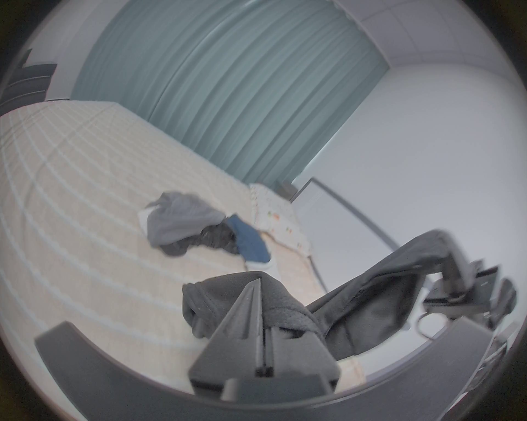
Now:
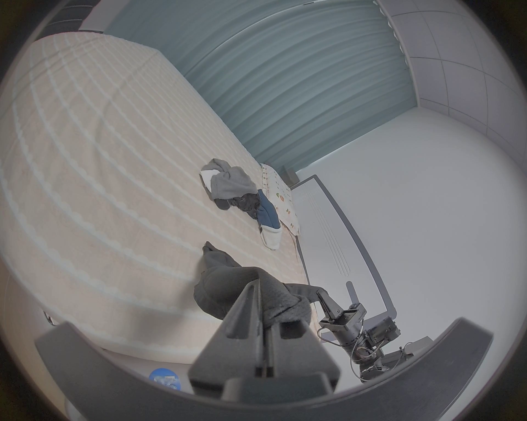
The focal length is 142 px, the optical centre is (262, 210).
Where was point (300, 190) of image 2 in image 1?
[301, 199]
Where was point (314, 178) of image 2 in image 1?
[312, 181]
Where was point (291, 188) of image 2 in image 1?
[291, 201]
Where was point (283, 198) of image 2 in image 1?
[279, 216]
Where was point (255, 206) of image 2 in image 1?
[231, 238]
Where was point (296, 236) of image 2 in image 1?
[309, 256]
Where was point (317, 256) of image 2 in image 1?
[340, 275]
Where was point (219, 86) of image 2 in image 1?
[184, 119]
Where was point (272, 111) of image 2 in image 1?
[245, 126]
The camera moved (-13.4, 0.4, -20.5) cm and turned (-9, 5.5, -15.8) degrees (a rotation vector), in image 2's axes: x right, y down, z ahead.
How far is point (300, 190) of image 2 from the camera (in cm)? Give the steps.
Match in image 1: (301, 199)
Lens distortion: small
Corrected for the turn = (301, 199) rotated by (9, -5.5, 15.8) degrees = (292, 186)
Shift in x = 292 - 300 = -8 px, too small to triangulate
Depth ≈ 151.5 cm
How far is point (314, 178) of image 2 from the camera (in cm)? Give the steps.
Match in image 1: (312, 181)
Lens distortion: small
Corrected for the turn = (312, 181) rotated by (9, -5.5, 15.8) degrees = (308, 172)
Shift in x = 308 - 314 = -6 px, too small to triangulate
Depth ≈ 151.7 cm
